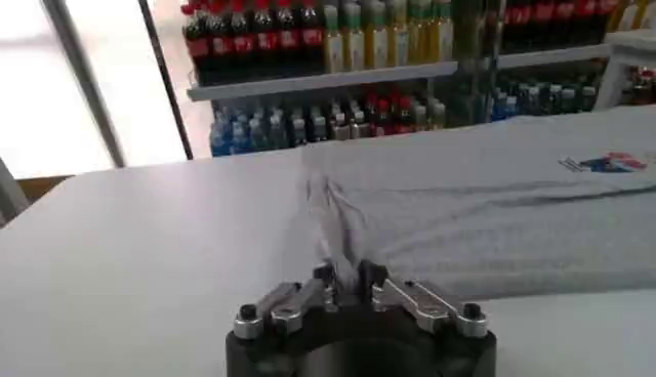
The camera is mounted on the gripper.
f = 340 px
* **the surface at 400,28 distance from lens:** 42.4 inches.
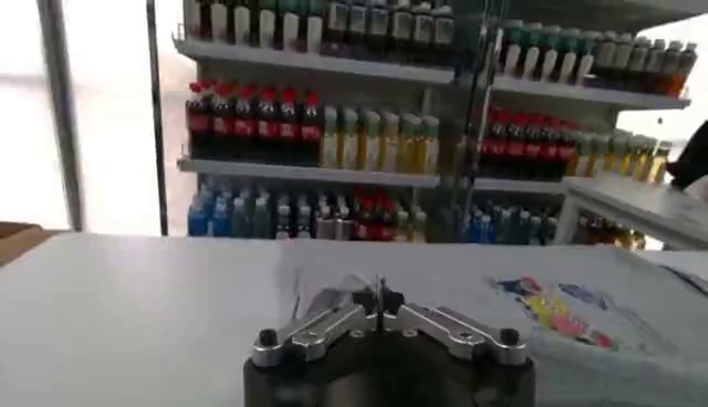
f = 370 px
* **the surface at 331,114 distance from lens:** 48.4 inches.
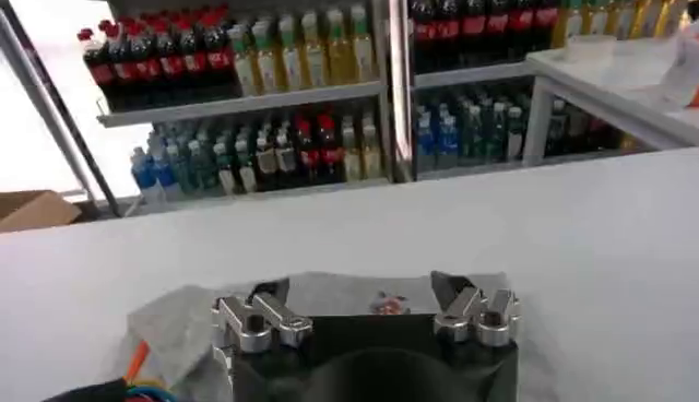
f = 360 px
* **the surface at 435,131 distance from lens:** 47.8 inches.
